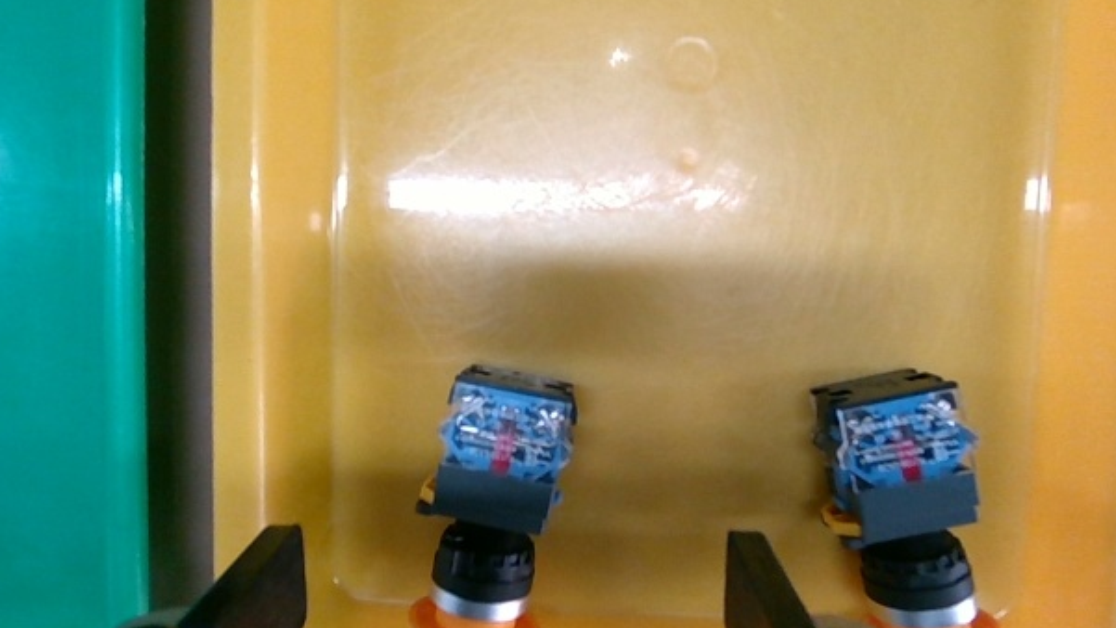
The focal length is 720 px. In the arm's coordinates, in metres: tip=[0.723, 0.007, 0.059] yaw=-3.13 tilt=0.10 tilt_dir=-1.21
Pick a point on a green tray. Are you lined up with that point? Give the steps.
Green tray: pixel (58, 478)
Going straight down, the gripper lands at: (532, 503)
Error right in the image: about -0.155 m
Error up in the image: about -0.002 m
Image right, in the arm's axes = (cos(yaw), sin(yaw)) = (cos(-3.13), sin(-3.13)) = (-1.000, -0.012)
Image up, in the arm's axes = (-sin(yaw), cos(yaw)) = (0.012, -1.000)
Move = error right * image right + error up * image up = -0.155 * (-1.000, -0.012) + (-0.002) * (0.012, -1.000) = (0.155, 0.004) m
New position = tip + move = (0.723, 0.007) + (0.155, 0.004) = (0.878, 0.011) m
Length of the move = sqrt(0.155^2 + 0.004^2) = 0.155 m
Lined up (within 0.02 m)? 0.155 >= 0.02, so no
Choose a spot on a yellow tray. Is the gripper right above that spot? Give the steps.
Yellow tray: pixel (695, 130)
Going straight down, the gripper lands at: (532, 503)
Error right in the image: about 0.048 m
Error up in the image: about 0.104 m
Image right, in the arm's axes = (cos(yaw), sin(yaw)) = (cos(-3.13), sin(-3.13)) = (-1.000, -0.012)
Image up, in the arm's axes = (-sin(yaw), cos(yaw)) = (0.012, -1.000)
Move = error right * image right + error up * image up = 0.048 * (-1.000, -0.012) + 0.104 * (0.012, -1.000) = (-0.047, -0.105) m
New position = tip + move = (0.723, 0.007) + (-0.047, -0.105) = (0.676, -0.098) m
Length of the move = sqrt((-0.047)^2 + (-0.105)^2) = 0.115 m
Lined up (within 0.02 m)? 0.115 >= 0.02, so no
